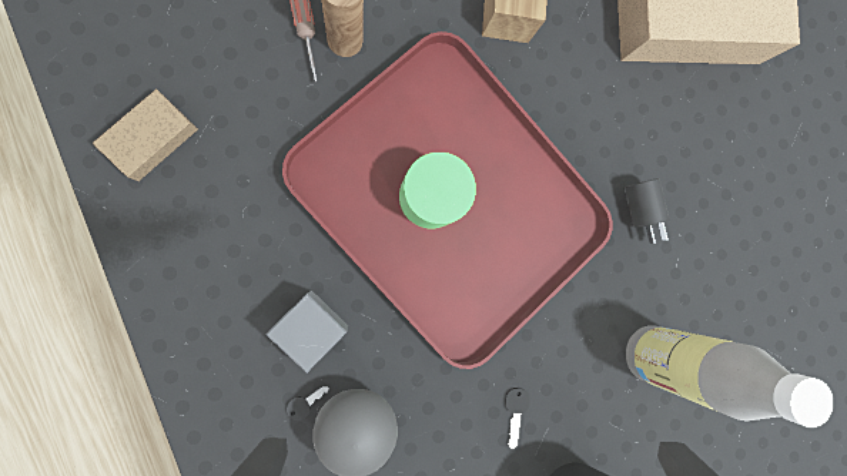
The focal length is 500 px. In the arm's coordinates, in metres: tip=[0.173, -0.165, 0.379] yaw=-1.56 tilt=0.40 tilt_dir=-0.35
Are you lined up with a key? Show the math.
Key: pixel (304, 404)
Going straight down, the gripper lands at: (390, 314)
Gap right in the picture ≈ -0.072 m
Gap up in the picture ≈ -0.074 m
Picture right, in the arm's axes = (cos(yaw), sin(yaw)) = (cos(-1.56), sin(-1.56)) = (0.011, -1.000)
Picture up, in the arm's axes = (-sin(yaw), cos(yaw)) = (1.000, 0.011)
Move = gap right · picture right + gap up · picture up = -0.072 · (0.011, -1.000) + (-0.074) · (1.000, 0.011) = (-0.075, 0.071) m
Goal = tip + move = (0.173, -0.165) + (-0.075, 0.071) = (0.098, -0.094) m
Distance to move = √((-0.075)² + 0.071²) = 0.103 m
Lined up (within 0.02 m)? 0.103 ≥ 0.02, so no
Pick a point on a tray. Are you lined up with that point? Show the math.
Tray: pixel (471, 257)
Going straight down, the gripper lands at: (390, 314)
Gap right in the picture ≈ 0.072 m
Gap up in the picture ≈ 0.052 m
Picture right, in the arm's axes = (cos(yaw), sin(yaw)) = (cos(-1.56), sin(-1.56)) = (0.011, -1.000)
Picture up, in the arm's axes = (-sin(yaw), cos(yaw)) = (1.000, 0.011)
Move = gap right · picture right + gap up · picture up = 0.072 · (0.011, -1.000) + 0.052 · (1.000, 0.011) = (0.053, -0.071) m
Goal = tip + move = (0.173, -0.165) + (0.053, -0.071) = (0.226, -0.236) m
Distance to move = √(0.053² + (-0.071)²) = 0.089 m
Lined up (within 0.02 m)? 0.089 ≥ 0.02, so no
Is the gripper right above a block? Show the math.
Block: pixel (308, 331)
Going straight down, the gripper lands at: (390, 314)
Gap right in the picture ≈ -0.066 m
Gap up in the picture ≈ -0.008 m
Picture right, in the arm's axes = (cos(yaw), sin(yaw)) = (cos(-1.56), sin(-1.56)) = (0.011, -1.000)
Picture up, in the arm's axes = (-sin(yaw), cos(yaw)) = (1.000, 0.011)
Move = gap right · picture right + gap up · picture up = -0.066 · (0.011, -1.000) + (-0.008) · (1.000, 0.011) = (-0.009, 0.066) m
Goal = tip + move = (0.173, -0.165) + (-0.009, 0.066) = (0.164, -0.099) m
Distance to move = √((-0.009)² + 0.066²) = 0.067 m
Lined up (within 0.02 m)? 0.067 ≥ 0.02, so no
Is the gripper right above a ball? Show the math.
Ball: pixel (355, 433)
Going straight down, the gripper lands at: (390, 314)
Gap right in the picture ≈ -0.029 m
Gap up in the picture ≈ -0.081 m
Picture right, in the arm's axes = (cos(yaw), sin(yaw)) = (cos(-1.56), sin(-1.56)) = (0.011, -1.000)
Picture up, in the arm's axes = (-sin(yaw), cos(yaw)) = (1.000, 0.011)
Move = gap right · picture right + gap up · picture up = -0.029 · (0.011, -1.000) + (-0.081) · (1.000, 0.011) = (-0.081, 0.028) m
Goal = tip + move = (0.173, -0.165) + (-0.081, 0.028) = (0.092, -0.137) m
Distance to move = √((-0.081)² + 0.028²) = 0.086 m
Lined up (within 0.02 m)? 0.086 ≥ 0.02, so no
